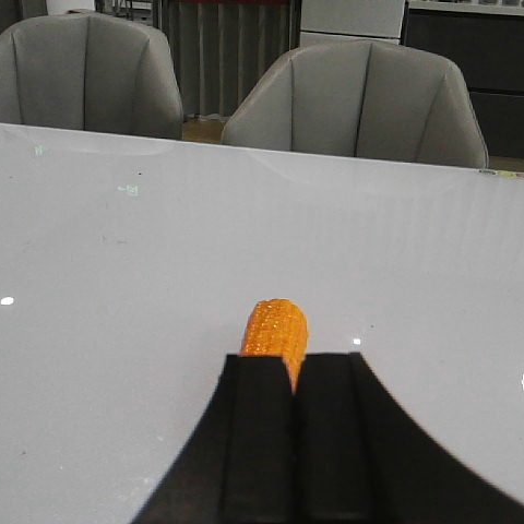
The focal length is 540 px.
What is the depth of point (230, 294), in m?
0.485
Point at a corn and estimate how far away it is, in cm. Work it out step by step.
Pixel: (275, 330)
Edges: (245, 333), (304, 348)
Size in the image = √((304 - 245)² + (348 - 333)²) = 61 px
Real size ≈ 4.2 cm
Distance = focal length · real size / size in the image = 540 · 4.2 / 61 = 37.2 cm
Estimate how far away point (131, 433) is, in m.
0.333
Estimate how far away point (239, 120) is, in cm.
99.0
